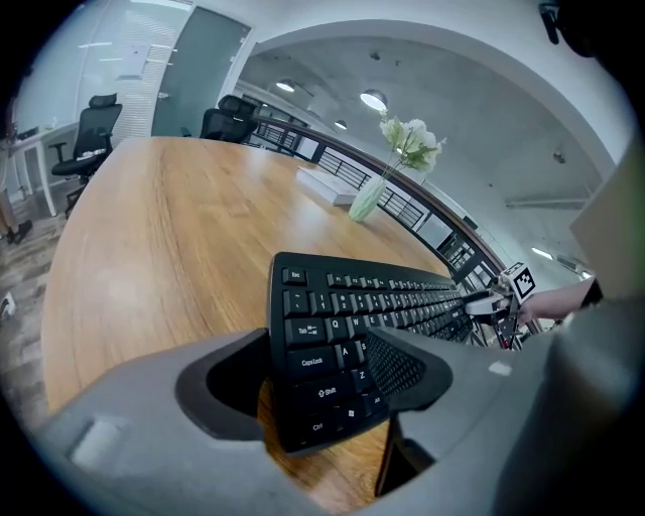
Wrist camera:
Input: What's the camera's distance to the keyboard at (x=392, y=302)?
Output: It's 141 mm away.
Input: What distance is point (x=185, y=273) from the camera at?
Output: Maybe 105 mm.
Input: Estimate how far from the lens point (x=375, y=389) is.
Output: The depth is 96 mm.
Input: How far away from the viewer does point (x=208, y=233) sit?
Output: I'd say 147 mm.
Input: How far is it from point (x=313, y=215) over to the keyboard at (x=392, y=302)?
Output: Approximately 227 mm.
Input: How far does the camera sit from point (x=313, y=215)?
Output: That's 305 mm.
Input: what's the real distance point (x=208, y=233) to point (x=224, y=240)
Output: Somewhere around 21 mm.
